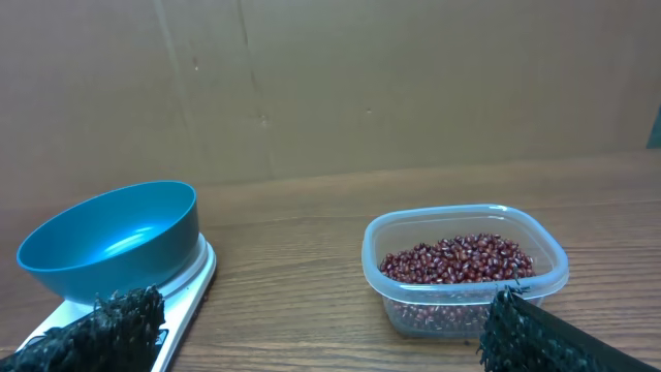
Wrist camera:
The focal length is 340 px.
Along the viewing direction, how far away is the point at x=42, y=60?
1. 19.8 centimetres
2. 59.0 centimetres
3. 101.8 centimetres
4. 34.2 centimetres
2
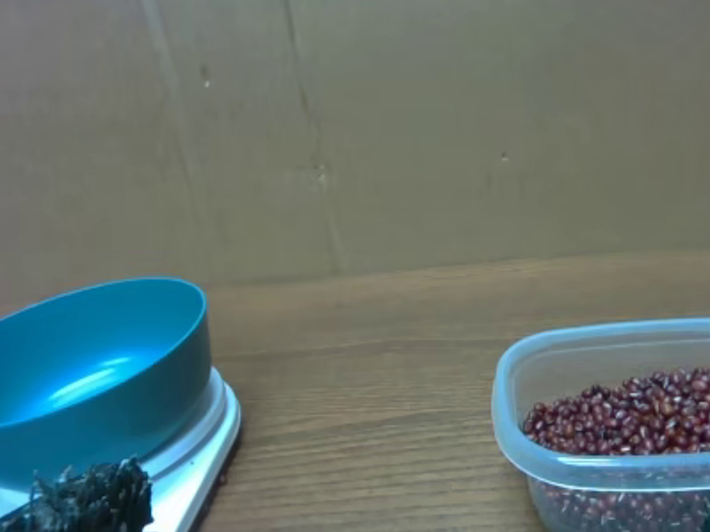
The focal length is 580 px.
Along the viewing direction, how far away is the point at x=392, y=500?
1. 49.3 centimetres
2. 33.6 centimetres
2
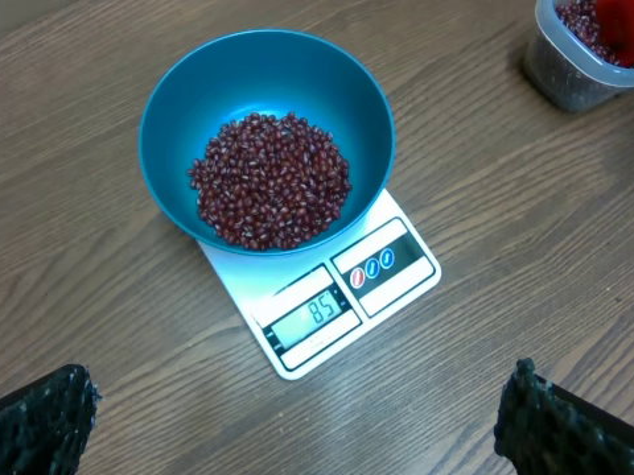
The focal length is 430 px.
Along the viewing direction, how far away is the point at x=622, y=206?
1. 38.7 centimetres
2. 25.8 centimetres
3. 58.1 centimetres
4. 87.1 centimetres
1
